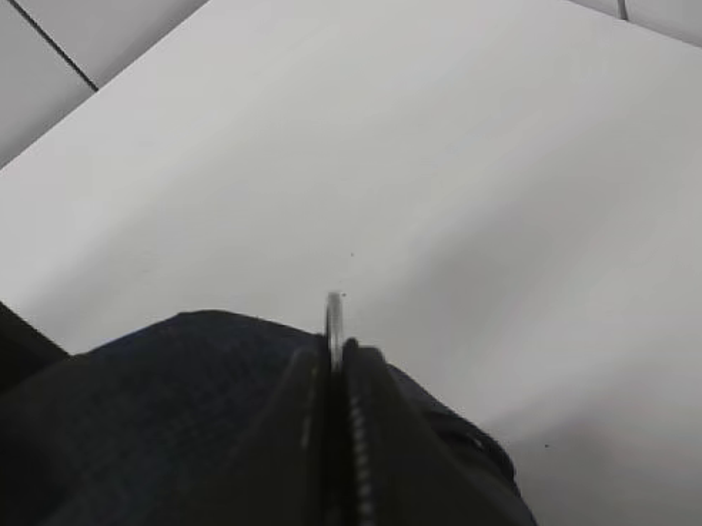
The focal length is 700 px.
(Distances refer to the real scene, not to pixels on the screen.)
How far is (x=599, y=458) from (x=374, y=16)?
1.221 feet

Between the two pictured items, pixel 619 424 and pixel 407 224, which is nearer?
pixel 619 424

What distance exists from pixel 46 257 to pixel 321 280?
26.2cm

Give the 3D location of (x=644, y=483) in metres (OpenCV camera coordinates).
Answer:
(0.107, 0.080, 0.261)

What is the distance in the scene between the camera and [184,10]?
26.18 inches

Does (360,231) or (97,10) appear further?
(97,10)

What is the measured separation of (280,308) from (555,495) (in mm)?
181

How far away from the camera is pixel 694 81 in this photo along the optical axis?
355 mm

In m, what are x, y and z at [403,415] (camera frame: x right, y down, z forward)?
(0.007, 0.020, 0.093)

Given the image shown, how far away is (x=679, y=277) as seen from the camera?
0.30 metres

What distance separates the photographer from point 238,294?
0.42 m

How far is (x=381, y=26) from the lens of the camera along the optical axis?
51.4 cm

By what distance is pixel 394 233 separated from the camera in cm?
38.9

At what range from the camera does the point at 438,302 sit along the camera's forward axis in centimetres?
34.8

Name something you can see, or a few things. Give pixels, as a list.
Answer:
- ring [334,320]

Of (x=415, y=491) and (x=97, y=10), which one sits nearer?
(x=415, y=491)

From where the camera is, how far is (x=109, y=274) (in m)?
0.49
